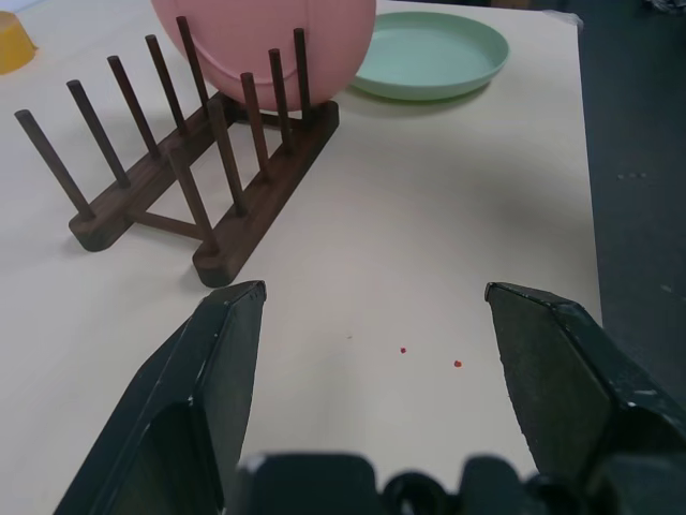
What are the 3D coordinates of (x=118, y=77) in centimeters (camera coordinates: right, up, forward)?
(-13.9, 11.2, 25.7)

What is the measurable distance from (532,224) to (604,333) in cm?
22.3

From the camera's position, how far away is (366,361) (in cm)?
21.3

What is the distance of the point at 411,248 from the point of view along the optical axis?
26.4 cm

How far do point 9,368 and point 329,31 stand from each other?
0.28 m

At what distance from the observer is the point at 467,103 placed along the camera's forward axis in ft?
1.25

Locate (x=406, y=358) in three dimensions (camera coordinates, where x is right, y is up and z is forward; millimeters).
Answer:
(32, -51, 213)

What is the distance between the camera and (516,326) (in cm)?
9.1

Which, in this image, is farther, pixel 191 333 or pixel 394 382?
pixel 394 382

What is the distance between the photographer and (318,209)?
292mm

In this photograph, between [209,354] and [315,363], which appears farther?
[315,363]

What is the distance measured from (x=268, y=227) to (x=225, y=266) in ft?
0.17

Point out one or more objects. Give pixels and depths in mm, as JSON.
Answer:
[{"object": "rack", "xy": [204, 161], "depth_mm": 336}]

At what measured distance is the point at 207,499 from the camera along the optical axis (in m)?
0.07

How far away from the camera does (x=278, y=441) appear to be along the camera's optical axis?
0.19m

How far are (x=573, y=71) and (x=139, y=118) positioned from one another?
40.7 cm

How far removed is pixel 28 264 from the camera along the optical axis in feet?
0.88

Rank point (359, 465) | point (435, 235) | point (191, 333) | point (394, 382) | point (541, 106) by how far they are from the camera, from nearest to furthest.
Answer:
point (359, 465), point (191, 333), point (394, 382), point (435, 235), point (541, 106)
